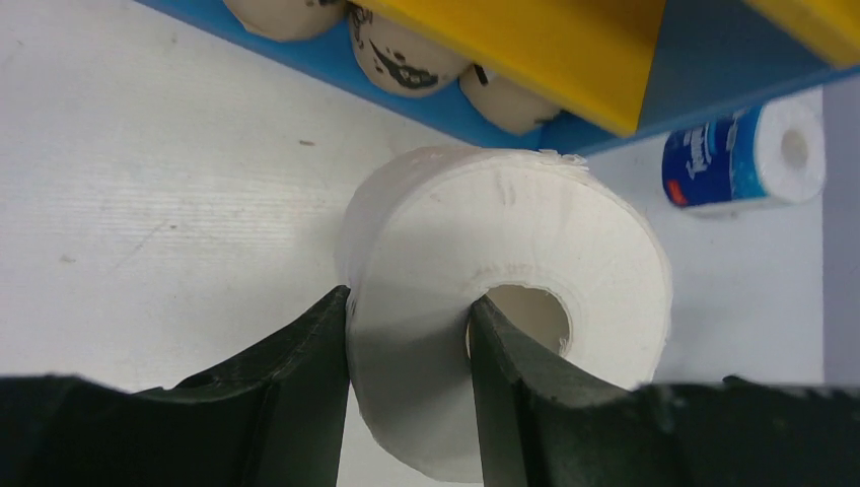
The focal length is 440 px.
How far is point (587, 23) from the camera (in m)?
0.297
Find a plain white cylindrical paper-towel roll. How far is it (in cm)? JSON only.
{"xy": [470, 220], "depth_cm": 12.1}
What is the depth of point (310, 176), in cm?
37.4
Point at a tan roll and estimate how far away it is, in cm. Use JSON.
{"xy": [276, 19], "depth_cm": 32.0}
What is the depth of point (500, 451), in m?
0.090
